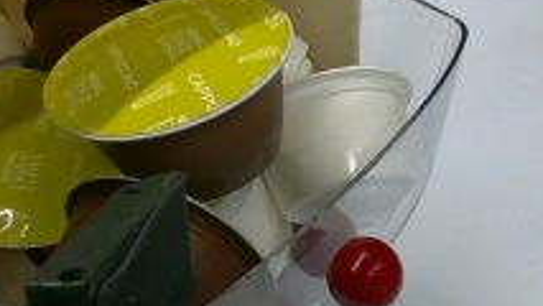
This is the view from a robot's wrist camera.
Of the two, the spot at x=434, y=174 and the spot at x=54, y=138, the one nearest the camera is the spot at x=54, y=138.
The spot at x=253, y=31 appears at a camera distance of 15 centimeters.
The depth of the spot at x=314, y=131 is 17 centimeters.
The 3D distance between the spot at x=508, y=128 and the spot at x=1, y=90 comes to 27 centimeters.
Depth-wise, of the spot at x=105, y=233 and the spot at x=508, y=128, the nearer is the spot at x=105, y=233.
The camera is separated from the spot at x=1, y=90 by 18 centimeters.
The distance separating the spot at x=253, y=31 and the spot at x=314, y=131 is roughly 4 centimeters.
